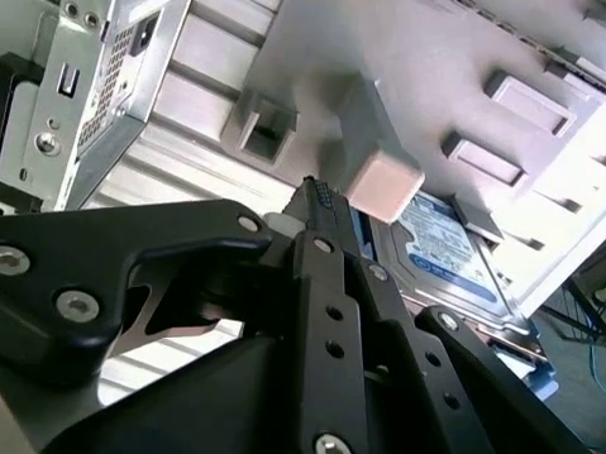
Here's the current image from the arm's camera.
<question>Depth of the spot at (327, 306) from the viewer in millimeters?</question>
<answer>94</answer>
<question>Distance of the spot at (252, 141) from the lens in millimeters?</question>
<answer>326</answer>
<question>Order the spot at (458, 58) and the spot at (37, 315) by distance to the camera: which is closest?</question>
<answer>spot at (37, 315)</answer>
<question>camera to the spot at (195, 70) longer than camera to the spot at (129, 277)?</question>
<answer>yes</answer>
<question>Is it more than 230 mm from the camera to the spot at (461, 249)?</question>
<answer>yes</answer>
<question>Length of the straight line joining the spot at (129, 277) and the spot at (37, 315) in millimeters?</question>
<answer>21</answer>
